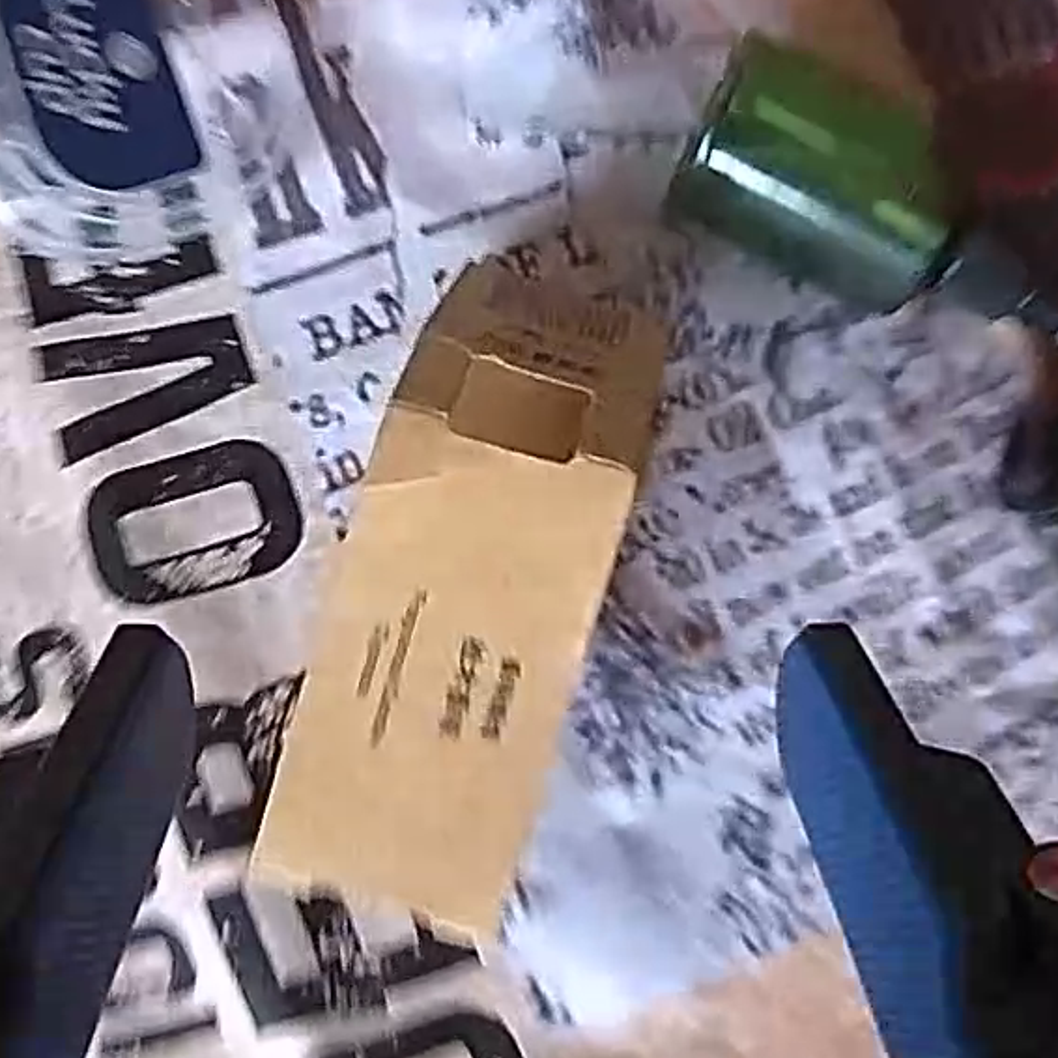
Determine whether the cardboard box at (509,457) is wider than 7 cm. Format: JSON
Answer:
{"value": false}
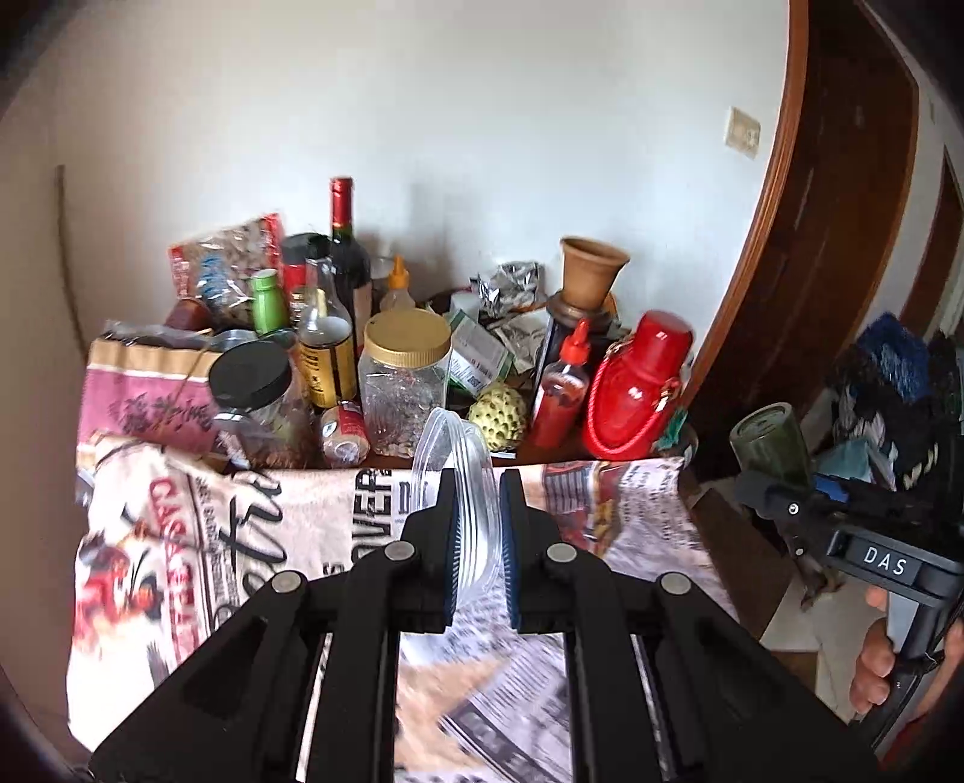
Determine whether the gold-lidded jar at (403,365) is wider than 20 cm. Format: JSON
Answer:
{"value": false}
